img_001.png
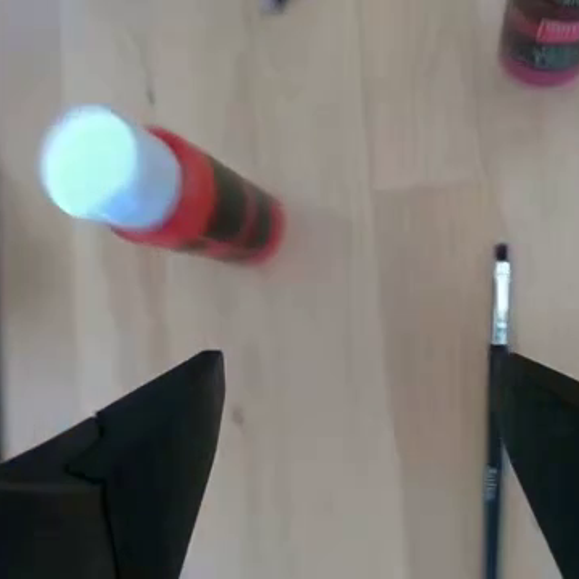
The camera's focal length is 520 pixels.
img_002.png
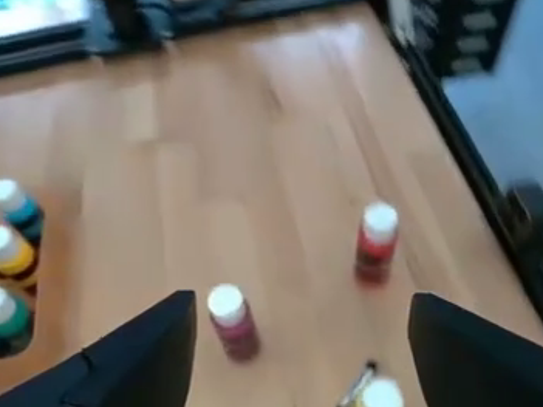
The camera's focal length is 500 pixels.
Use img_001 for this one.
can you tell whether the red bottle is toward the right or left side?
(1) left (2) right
(1)
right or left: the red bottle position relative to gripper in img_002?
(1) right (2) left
(1)
